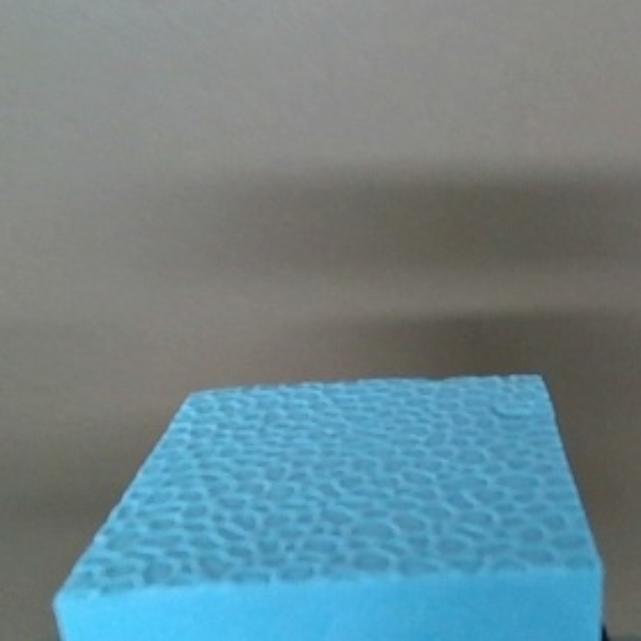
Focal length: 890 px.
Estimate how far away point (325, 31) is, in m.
0.266
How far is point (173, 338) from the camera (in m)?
0.286
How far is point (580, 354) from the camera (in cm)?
28.9
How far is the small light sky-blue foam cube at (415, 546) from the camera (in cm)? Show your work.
Real size ≈ 6.1 cm
Opposite edges: (93, 546), (593, 546)
Size in pixels = 593 - 93 = 500 px
Depth = focal length * real size / size in pixels = 890 * 6.1 / 500 = 10.9 cm
